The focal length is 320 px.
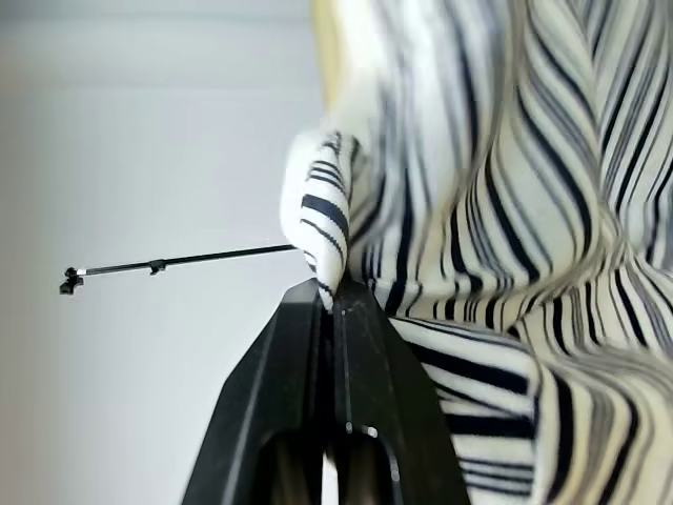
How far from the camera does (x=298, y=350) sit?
0.06 m

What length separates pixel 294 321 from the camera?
6.9cm

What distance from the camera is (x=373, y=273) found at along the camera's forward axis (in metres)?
0.10

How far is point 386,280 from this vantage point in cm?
9.7

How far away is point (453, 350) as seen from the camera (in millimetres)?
81

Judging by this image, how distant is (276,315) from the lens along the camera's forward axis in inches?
2.77
